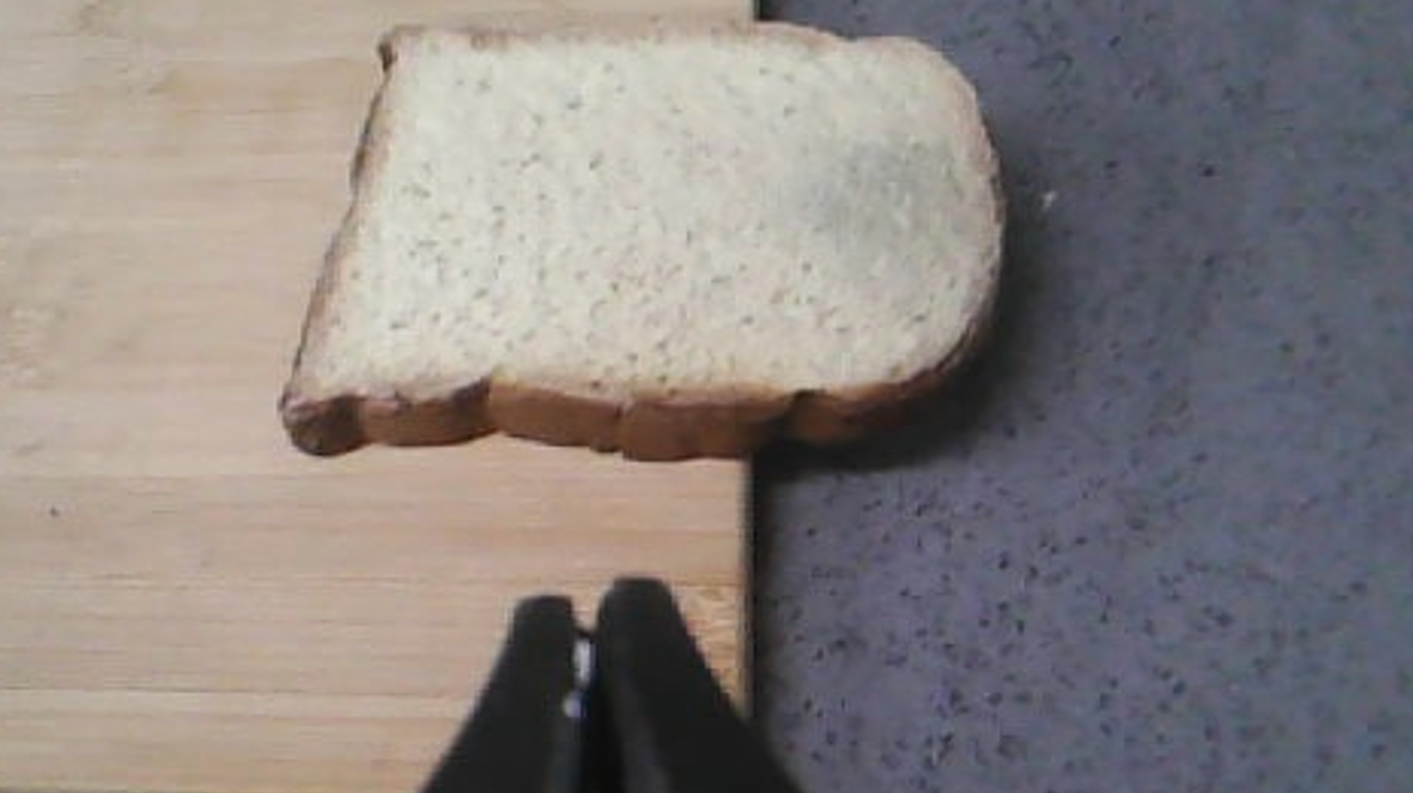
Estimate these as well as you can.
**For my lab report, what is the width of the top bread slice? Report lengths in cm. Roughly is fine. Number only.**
14

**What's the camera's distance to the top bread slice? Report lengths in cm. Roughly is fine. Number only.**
30

